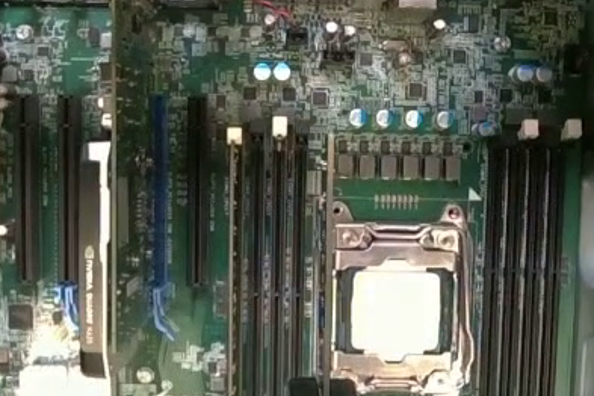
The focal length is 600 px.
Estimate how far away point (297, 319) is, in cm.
28.9
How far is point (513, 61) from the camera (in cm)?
28.6
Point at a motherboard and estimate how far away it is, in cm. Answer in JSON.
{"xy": [185, 210], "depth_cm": 28.9}
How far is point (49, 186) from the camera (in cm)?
28.7
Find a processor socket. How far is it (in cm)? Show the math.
Location: (404, 336)
Edges: (402, 224), (402, 390)
Size in pixels = 390 − 224 = 166 px
True size ≈ 8.1 cm
Depth = focal length × true size / size in pixels = 600 × 8.1 / 166 = 29.3 cm
